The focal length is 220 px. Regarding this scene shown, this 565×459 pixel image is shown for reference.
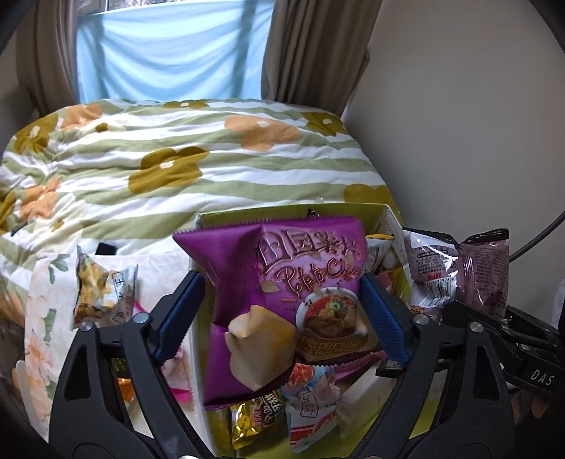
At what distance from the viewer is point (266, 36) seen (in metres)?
1.005

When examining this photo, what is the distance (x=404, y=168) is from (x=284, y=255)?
0.984 m

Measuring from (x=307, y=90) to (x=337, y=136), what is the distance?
47.6cm

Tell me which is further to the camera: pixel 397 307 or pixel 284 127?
pixel 284 127

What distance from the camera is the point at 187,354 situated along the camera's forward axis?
0.233m

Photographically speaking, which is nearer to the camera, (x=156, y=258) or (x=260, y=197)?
(x=156, y=258)

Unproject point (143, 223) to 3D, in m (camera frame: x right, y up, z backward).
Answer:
(-0.395, -0.020, -0.526)

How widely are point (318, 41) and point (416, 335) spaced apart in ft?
4.490

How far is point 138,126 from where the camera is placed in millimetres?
762

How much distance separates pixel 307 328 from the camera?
0.093m

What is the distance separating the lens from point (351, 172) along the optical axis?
844mm

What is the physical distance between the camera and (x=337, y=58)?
1.019 meters

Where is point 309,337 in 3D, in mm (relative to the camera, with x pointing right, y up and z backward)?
(13, -59, -94)

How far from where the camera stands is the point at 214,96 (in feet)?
4.027

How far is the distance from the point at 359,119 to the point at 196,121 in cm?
90.8

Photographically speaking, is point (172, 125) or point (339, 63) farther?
point (339, 63)

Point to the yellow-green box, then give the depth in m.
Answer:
(383, 212), 0.292 m

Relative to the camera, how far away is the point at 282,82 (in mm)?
1121
